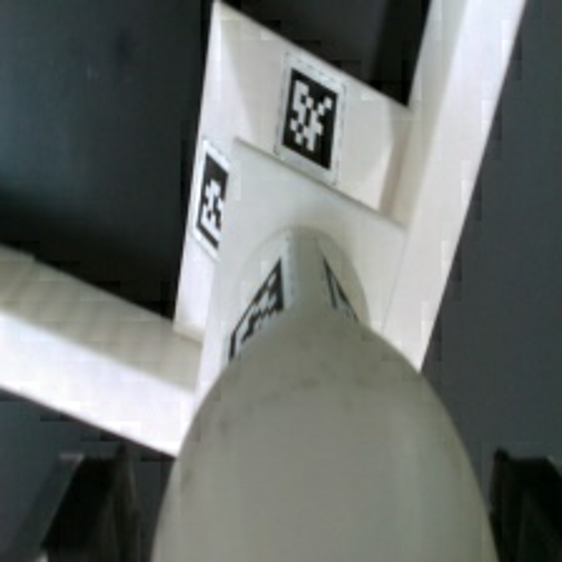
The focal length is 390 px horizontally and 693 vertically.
Query: Tell me the distance between the camera and the bulb at (314, 427). It may not be in the frame, in which case answer 'n/a'.
Result: It's 55 mm away.
